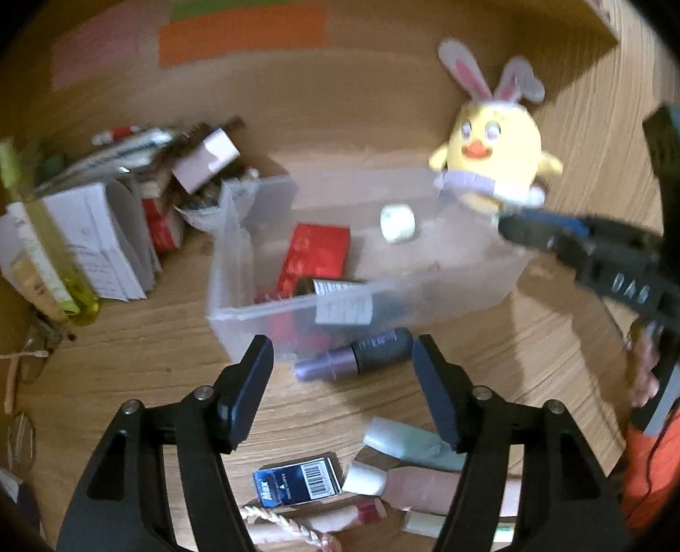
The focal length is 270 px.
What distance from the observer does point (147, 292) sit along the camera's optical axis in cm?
23.8

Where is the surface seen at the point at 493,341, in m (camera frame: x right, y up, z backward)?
(0.142, -0.061, -0.216)

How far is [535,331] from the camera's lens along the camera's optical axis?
0.725 feet

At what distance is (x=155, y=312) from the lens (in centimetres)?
22.1

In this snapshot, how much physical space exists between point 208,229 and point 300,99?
0.201m

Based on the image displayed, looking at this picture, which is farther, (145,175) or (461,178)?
(461,178)

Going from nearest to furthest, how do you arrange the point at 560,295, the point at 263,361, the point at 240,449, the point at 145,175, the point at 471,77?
the point at 263,361 → the point at 240,449 → the point at 145,175 → the point at 560,295 → the point at 471,77

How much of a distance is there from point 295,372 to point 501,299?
21.0 cm

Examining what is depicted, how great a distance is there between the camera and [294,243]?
25.6 centimetres

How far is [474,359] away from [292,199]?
232 mm

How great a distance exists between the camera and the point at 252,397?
8.0 centimetres

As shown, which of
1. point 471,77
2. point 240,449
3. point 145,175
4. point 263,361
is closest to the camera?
point 263,361

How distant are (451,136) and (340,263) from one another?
0.295 meters

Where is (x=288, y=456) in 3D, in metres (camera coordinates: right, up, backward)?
(-0.035, -0.120, -0.148)

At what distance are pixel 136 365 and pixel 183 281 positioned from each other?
10.5cm

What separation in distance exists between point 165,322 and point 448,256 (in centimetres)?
31.0

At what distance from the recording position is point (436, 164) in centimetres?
39.5

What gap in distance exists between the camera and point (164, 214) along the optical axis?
241 mm

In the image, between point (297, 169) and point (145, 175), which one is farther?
point (297, 169)

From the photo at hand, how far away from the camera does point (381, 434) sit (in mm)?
151

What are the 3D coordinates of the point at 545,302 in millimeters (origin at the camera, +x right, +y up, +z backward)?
(241, -33, -249)

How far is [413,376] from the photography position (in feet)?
0.638

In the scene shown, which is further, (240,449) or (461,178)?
(461,178)
